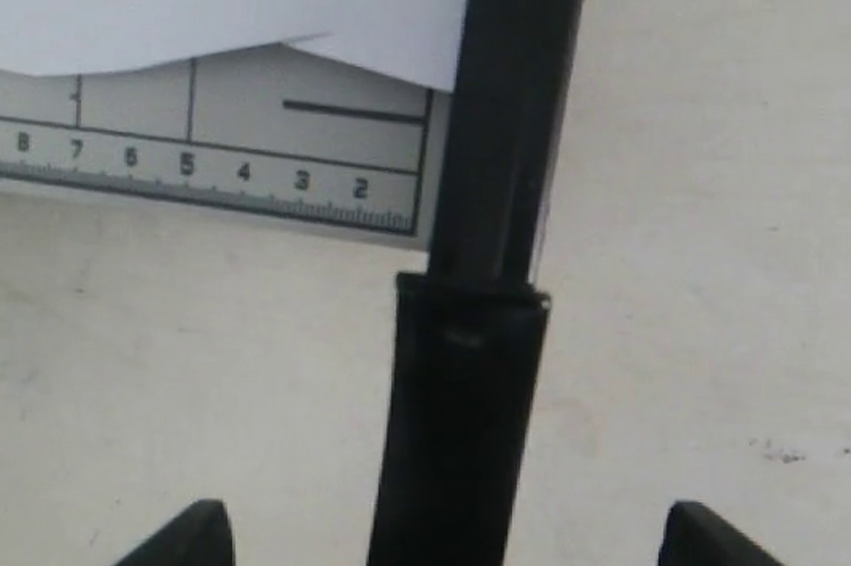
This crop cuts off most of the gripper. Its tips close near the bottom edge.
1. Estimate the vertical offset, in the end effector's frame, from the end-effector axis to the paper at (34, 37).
For the arm to point straight at the paper at (34, 37), its up/down shift in the gripper frame is 7.5 centimeters up.
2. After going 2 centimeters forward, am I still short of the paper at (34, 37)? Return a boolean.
True
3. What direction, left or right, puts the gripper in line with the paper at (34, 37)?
The side of the gripper that the paper at (34, 37) is on is the left.
